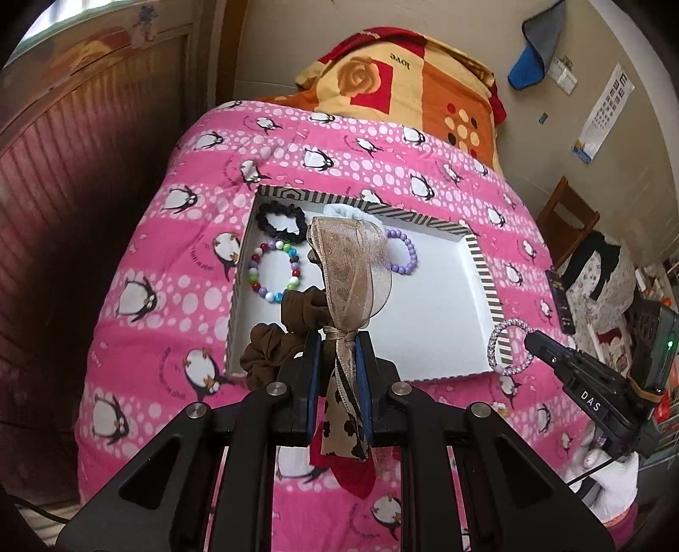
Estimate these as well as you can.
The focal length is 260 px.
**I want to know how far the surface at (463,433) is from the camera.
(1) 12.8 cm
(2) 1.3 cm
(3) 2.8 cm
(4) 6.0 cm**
4

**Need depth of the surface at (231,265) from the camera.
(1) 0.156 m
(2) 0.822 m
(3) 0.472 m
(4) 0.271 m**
4

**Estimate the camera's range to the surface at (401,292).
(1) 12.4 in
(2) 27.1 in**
1

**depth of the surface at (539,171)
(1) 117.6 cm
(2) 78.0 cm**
2

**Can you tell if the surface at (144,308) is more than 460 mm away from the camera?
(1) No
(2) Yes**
1

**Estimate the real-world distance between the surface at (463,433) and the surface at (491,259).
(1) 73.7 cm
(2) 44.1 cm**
2

